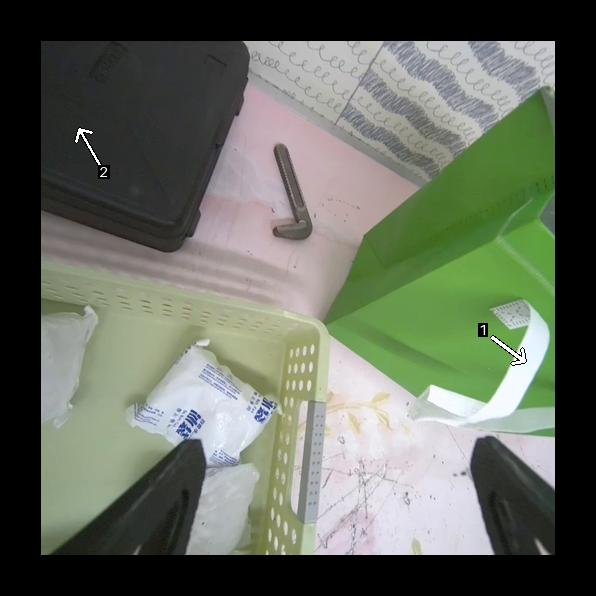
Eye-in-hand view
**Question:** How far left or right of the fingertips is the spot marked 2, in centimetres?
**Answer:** left 20

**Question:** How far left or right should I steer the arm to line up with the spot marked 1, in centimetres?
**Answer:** right 11

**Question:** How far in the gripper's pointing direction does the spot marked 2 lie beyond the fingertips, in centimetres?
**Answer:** 19

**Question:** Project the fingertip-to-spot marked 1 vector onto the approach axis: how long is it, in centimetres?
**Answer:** 8

